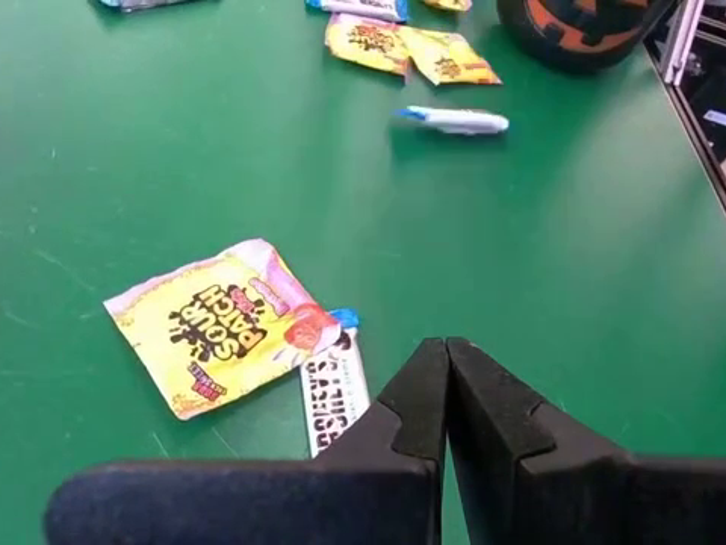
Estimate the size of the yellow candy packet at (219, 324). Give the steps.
Physical size: about 7.6 cm
Edges: (144, 363), (299, 285)
Size in the image = sqrt((299 - 144)^2 + (363 - 285)^2) = 174 px
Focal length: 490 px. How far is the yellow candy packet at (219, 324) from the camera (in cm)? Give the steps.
Distance from the camera = focal length * physical size / size in the image = 490 * 7.6 / 174 = 21.4 cm
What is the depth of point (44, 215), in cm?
23.7
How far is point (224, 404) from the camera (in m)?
0.208
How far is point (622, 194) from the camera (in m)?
0.381
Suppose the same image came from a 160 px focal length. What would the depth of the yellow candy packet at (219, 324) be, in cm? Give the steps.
Distance from the camera = focal length * physical size / size in the image = 160 * 7.6 / 174 = 7.0 cm
